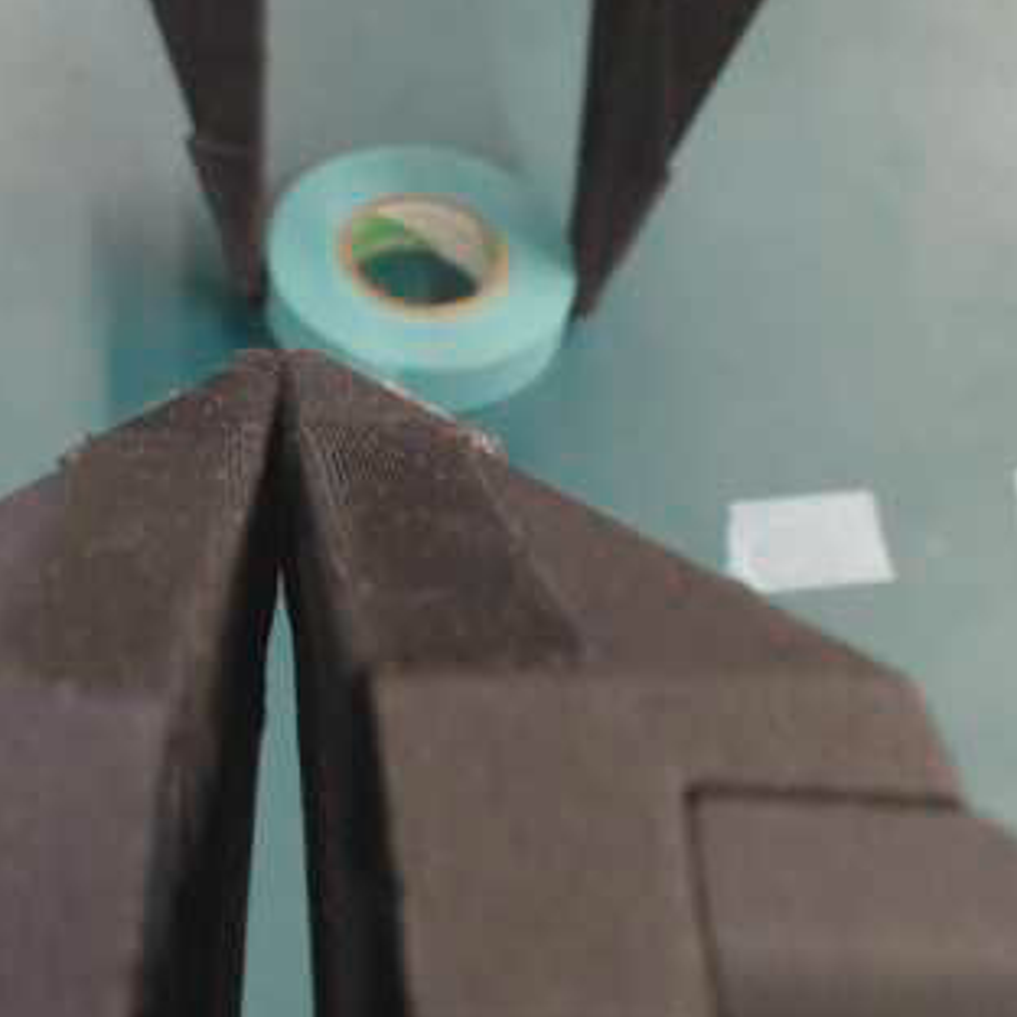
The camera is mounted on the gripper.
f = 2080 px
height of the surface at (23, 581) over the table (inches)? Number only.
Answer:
7.9
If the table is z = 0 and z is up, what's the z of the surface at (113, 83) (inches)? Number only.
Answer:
0.0
